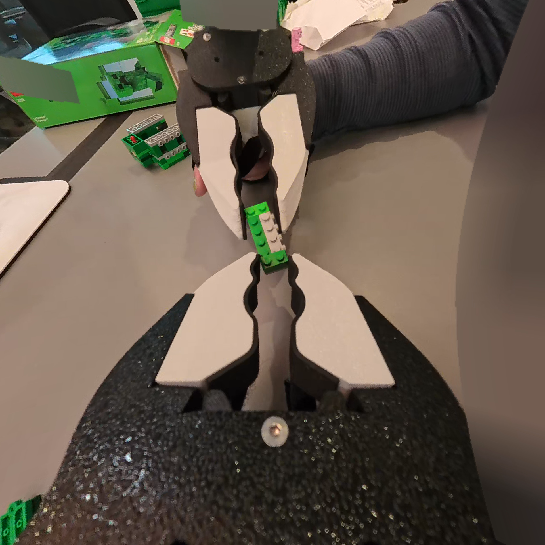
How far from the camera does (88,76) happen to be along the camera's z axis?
357 millimetres

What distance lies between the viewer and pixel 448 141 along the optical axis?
9.81 inches

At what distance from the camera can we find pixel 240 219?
14.8 centimetres

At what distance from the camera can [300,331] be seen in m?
0.078

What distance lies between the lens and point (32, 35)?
222.4cm

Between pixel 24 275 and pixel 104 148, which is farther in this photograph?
pixel 104 148

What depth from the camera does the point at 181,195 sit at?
0.855ft

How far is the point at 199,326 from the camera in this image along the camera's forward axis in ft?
0.263

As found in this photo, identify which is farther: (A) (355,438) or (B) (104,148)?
(B) (104,148)

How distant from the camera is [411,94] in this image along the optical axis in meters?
0.240

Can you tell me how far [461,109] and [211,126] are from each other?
1.021 feet

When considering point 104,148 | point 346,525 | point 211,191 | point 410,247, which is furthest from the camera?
point 104,148

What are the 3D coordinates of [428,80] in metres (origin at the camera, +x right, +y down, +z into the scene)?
(0.157, -0.193, 0.230)

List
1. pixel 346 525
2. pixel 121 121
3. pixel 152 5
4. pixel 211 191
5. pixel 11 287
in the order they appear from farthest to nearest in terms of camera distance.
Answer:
pixel 152 5 → pixel 121 121 → pixel 11 287 → pixel 211 191 → pixel 346 525

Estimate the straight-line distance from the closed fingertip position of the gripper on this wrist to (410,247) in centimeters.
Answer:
12.0

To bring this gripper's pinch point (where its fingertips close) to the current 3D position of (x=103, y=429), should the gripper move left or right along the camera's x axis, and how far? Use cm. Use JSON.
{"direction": "left", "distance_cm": 3.9}

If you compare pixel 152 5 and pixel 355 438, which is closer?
pixel 355 438

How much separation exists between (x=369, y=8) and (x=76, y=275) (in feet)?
2.104

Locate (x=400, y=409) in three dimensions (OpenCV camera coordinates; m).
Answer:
(0.032, 0.034, 0.057)

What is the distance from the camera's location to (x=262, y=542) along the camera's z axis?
0.120 ft

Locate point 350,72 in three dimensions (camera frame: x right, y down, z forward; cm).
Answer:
(7.9, -20.1, 23.0)

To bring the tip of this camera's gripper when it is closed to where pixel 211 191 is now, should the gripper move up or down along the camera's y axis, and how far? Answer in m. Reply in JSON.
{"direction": "up", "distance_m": 0.045}

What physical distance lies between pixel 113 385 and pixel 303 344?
5.5 cm

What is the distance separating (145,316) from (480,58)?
15.15 inches

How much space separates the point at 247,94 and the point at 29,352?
0.255 meters

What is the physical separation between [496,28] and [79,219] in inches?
17.79

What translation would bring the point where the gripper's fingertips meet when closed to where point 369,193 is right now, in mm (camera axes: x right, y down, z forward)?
(95, -69, 80)
